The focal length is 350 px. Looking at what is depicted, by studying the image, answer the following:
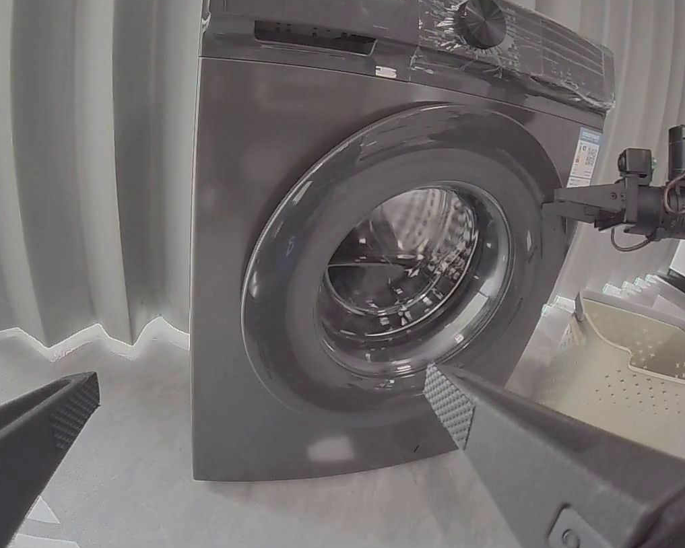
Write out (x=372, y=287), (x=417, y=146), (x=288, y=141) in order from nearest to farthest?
(x=288, y=141), (x=417, y=146), (x=372, y=287)

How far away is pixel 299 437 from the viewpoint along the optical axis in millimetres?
583

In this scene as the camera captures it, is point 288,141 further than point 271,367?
No

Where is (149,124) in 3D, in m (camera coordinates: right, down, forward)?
(-0.406, -0.313, 0.619)

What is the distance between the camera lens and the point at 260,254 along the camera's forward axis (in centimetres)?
34.8

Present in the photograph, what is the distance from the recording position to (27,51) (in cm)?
39.0

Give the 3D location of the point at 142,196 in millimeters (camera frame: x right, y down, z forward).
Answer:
(-445, -163, 683)

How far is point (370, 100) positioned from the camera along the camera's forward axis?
1.085 feet

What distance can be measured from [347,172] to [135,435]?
688mm

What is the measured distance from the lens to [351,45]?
29.2 cm

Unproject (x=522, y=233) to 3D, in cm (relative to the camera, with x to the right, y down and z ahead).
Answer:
(26.9, -5.0, 51.0)

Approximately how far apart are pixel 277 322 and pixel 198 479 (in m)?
0.43

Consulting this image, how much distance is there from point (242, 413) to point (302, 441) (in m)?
0.14

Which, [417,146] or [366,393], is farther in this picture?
[366,393]

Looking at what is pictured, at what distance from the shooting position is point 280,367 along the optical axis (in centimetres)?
43.5

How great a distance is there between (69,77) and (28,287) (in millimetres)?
509

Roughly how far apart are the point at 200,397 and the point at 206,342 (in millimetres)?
109

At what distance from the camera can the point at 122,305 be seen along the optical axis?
0.76 meters

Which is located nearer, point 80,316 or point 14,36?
point 14,36

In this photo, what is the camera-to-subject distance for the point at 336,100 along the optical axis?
32.0 cm

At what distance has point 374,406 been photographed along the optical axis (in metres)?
0.59

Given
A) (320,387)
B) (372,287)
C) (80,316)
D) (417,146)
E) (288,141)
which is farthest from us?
(80,316)

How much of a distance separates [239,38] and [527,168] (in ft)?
1.31
